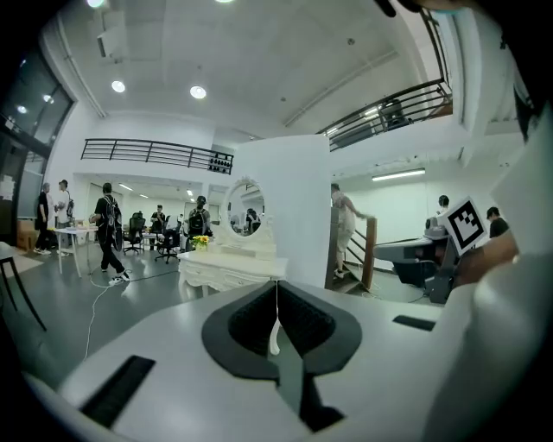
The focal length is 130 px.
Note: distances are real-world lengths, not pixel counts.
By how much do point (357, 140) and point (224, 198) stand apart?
305.8 cm

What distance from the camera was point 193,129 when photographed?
3849mm

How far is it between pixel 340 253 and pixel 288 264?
57.05 inches

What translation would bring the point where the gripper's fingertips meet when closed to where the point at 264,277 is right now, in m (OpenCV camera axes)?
(-0.085, 0.358, 0.751)

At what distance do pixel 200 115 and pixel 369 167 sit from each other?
5.77m

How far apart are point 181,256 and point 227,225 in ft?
1.85

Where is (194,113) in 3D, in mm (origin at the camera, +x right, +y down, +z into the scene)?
(-2959, -3860, 3522)

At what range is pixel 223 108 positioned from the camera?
3718 mm

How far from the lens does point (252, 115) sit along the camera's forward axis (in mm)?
4307

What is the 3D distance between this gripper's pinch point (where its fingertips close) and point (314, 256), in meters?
1.17

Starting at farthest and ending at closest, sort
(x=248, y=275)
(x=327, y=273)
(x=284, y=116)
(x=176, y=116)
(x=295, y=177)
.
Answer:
(x=284, y=116) > (x=176, y=116) > (x=295, y=177) > (x=327, y=273) > (x=248, y=275)

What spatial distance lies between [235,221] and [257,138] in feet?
16.66

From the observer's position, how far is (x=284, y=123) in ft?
16.35

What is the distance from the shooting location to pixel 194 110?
135.04 inches

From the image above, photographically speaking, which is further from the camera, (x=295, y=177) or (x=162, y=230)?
(x=162, y=230)

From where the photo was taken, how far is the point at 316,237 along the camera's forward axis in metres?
1.19

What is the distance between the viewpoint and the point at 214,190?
4561 millimetres

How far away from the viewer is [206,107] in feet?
11.37

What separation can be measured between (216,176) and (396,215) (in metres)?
5.51

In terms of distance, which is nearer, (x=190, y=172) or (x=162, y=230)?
(x=162, y=230)

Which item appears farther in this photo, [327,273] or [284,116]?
[284,116]

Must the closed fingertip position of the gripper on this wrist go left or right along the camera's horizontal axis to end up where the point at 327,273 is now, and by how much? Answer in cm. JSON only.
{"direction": "right", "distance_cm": 48.9}

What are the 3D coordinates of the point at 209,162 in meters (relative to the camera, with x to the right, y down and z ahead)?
(-2.425, -2.058, 4.257)

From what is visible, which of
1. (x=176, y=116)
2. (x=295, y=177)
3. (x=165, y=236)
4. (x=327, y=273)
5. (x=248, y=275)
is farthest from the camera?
(x=176, y=116)

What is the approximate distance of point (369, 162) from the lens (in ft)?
7.68

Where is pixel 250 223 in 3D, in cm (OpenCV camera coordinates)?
(-28.2, 4.8, 140.9)

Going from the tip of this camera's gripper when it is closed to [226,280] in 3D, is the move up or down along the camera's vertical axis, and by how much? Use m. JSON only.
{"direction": "down", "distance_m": 0.429}
